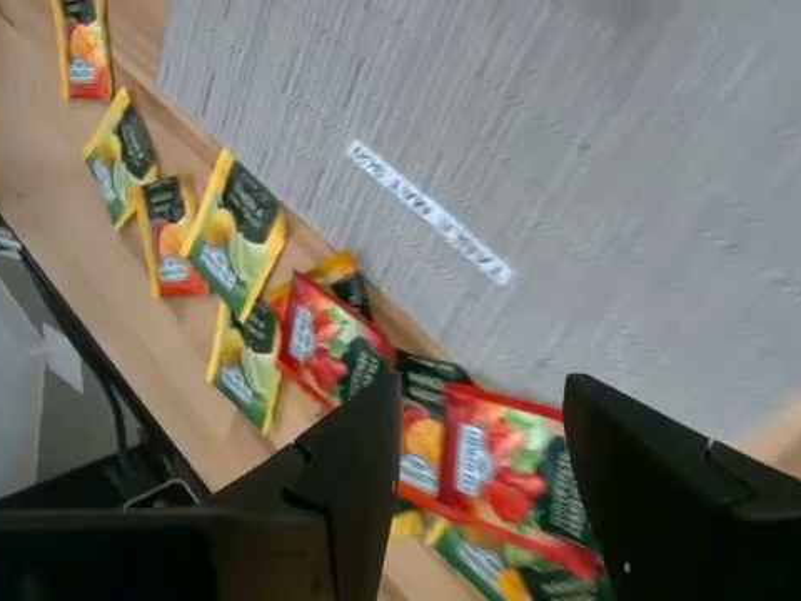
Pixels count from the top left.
Q: After spinning the image a half circle, would the yellow mango packet near column 242, row 373 lie left or right of centre?
A: right
Q: Suppose the yellow mango packet near column 242, row 373 is slid to the right in the camera's view while the gripper stays still. Relative to the gripper, is the yellow mango packet near column 242, row 373 moving toward it or away from it?
A: toward it
Q: If the gripper slid straight sideways into the red strawberry packet near column 336, row 353, which side of the red strawberry packet near column 336, row 353, as the camera sees it, would take the hit, left or right?
A: right
